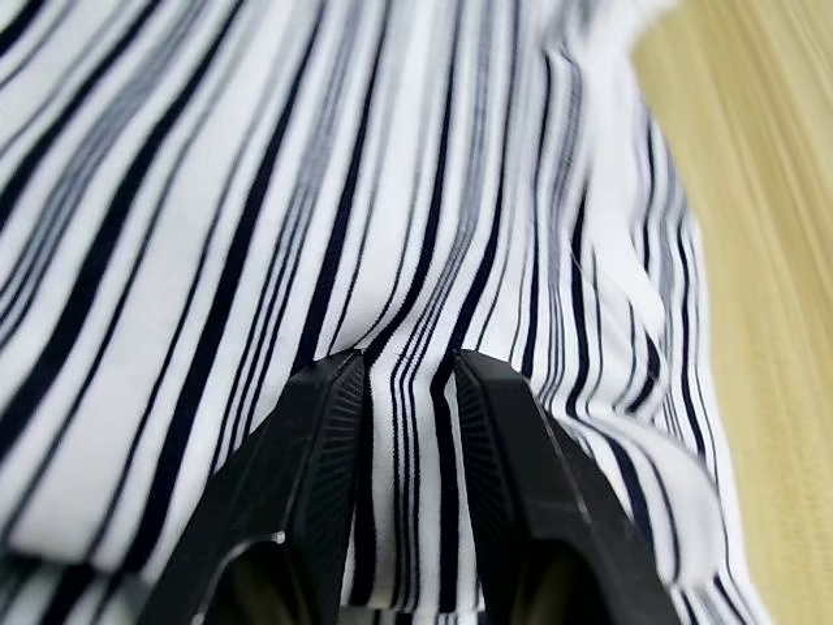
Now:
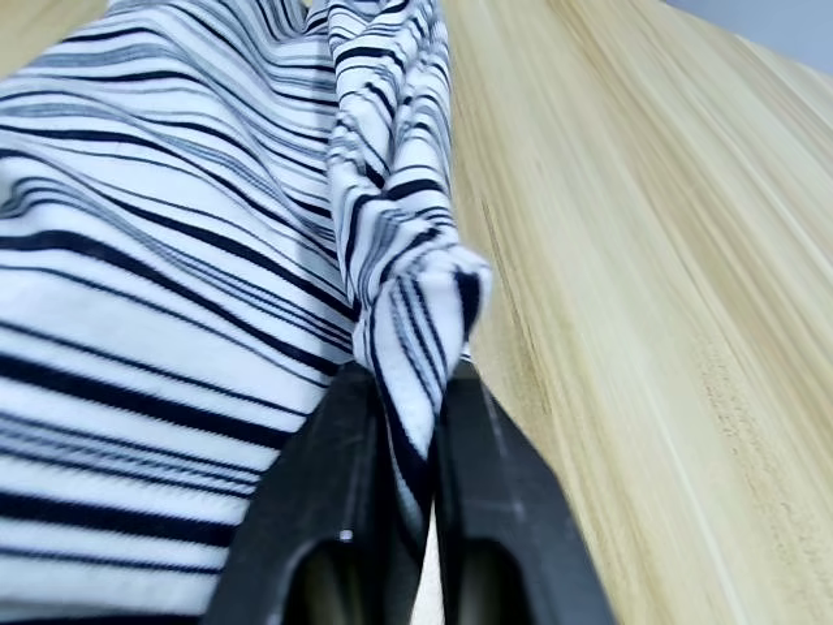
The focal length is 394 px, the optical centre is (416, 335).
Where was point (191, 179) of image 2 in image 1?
out of view
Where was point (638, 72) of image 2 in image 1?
out of view
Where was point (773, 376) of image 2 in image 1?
out of view
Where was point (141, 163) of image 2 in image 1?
out of view
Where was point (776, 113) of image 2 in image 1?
out of view
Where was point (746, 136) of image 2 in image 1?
out of view
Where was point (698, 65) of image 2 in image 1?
out of view
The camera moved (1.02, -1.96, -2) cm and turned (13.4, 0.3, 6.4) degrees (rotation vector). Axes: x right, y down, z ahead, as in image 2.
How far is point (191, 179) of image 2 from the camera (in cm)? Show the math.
Same point in image 1: out of view, so can't triangulate
Depth by eye ≈ 12.0 cm
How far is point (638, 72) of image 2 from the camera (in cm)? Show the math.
Same point in image 1: out of view, so can't triangulate
Depth by eye ≈ 36.8 cm
